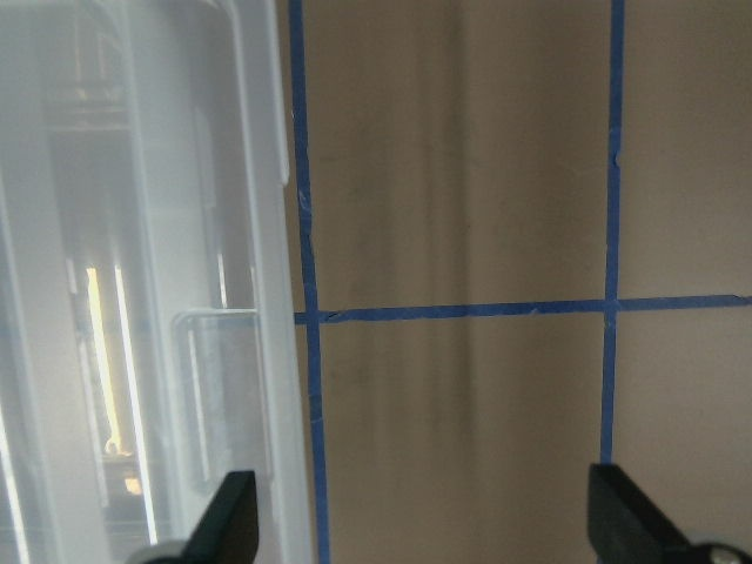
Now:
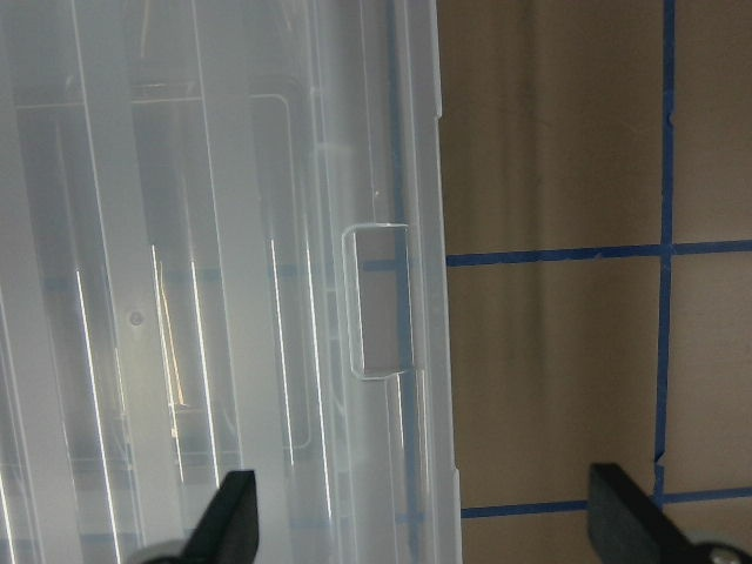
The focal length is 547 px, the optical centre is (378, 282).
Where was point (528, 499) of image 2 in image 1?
out of view
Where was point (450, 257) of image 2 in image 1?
[368, 311]
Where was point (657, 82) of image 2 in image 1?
[602, 119]
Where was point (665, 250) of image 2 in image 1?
[610, 306]
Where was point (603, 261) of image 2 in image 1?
[540, 317]
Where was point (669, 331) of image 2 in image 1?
[613, 396]
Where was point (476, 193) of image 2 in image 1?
[397, 240]
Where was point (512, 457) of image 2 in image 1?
[439, 532]
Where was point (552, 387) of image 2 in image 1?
[483, 455]
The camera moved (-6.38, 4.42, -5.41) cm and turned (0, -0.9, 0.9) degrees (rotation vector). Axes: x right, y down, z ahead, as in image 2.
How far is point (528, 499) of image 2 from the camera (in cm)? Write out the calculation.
Same point in image 1: out of view, so can't triangulate
Estimated depth ≈ 50.9 cm
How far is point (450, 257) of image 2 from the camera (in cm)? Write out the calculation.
Same point in image 1: (368, 311)
Lens distortion: small
With the camera's turn undone = (368, 311) rotated by (0, 0.9, -0.9) degrees = (377, 311)
Shift in x = 377 − 450 = -73 px
Pixels from centre = 377 − 378 = -1 px
Depth = (focal length × move right − pixels from centre × move ahead) ÷ shift = (547 × (-6.38) − (-1) × (-5.41)) ÷ (-73) = (-3489.86 − 5.41) ÷ (-73) = -3495.27 ÷ (-73) = 47.9 cm
